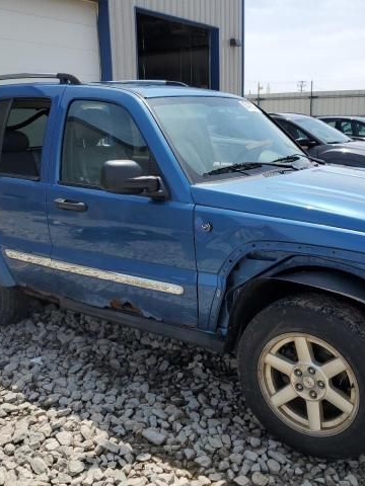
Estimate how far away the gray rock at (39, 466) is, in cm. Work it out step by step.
Edges: (30, 465), (47, 465)
Physical span ≈ 9.1 cm
Span in pixels = 47 - 30 = 17 px
Focal length ≈ 510 px
Depth = focal length · physical span / span in pixels = 510 · 9.1 / 17 = 273.0 cm
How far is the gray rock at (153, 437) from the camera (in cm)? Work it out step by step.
Edges: (142, 430), (165, 442)
Physical span ≈ 14.4 cm
Span in pixels = √((165 - 142)² + (442 - 430)²) = 26 px
Depth = focal length · physical span / span in pixels = 510 · 14.4 / 26 = 282.5 cm
